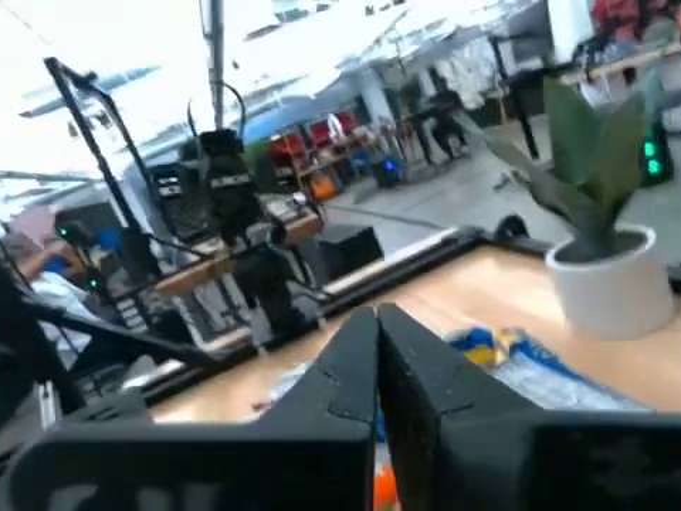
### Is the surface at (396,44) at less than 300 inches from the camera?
Yep.

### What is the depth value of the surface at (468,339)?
12.7 inches.

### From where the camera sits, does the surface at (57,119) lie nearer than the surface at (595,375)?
Nope.

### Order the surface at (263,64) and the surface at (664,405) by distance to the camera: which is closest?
The surface at (664,405).

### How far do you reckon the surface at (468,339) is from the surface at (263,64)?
194.3 inches.

